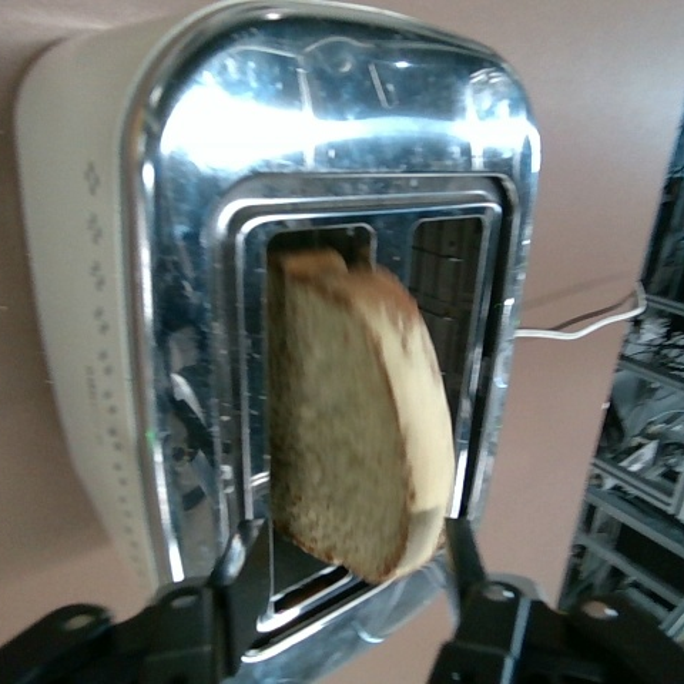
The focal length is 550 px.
From the fingertips, how would one move along the gripper's axes to arrive at the bread near x=346, y=428?
(A) left by 0.2 centimeters, down by 3.5 centimeters, forward by 0.2 centimeters
(B) left by 0.2 centimeters, up by 3.5 centimeters, forward by 0.2 centimeters
B
